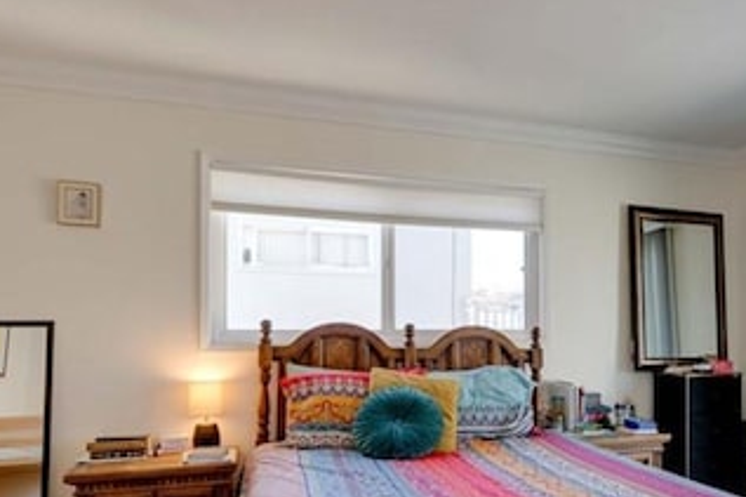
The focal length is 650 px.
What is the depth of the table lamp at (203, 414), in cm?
320.1
